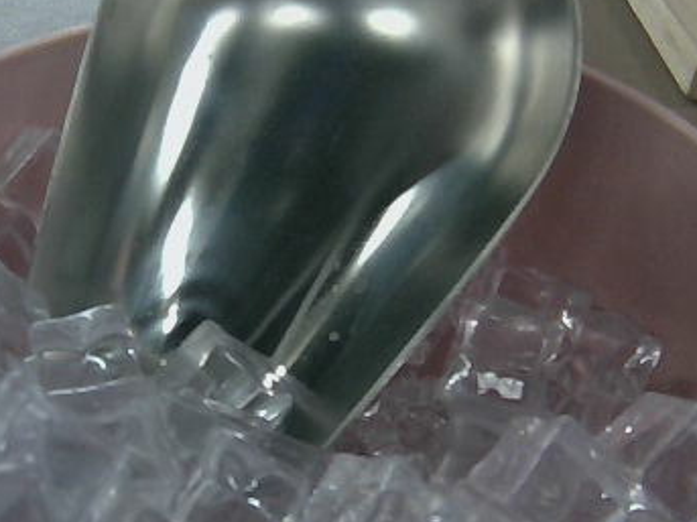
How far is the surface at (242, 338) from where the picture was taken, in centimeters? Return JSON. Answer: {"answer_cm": 18.6}
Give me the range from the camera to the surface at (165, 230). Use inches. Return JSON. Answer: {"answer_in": 7.4}
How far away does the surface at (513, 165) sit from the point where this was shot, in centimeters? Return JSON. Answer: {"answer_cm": 19.1}
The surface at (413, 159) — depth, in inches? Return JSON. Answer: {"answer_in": 7.5}
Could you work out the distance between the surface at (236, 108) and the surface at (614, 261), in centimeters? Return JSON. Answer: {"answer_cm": 10.3}
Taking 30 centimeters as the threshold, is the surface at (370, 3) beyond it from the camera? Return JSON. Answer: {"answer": false}
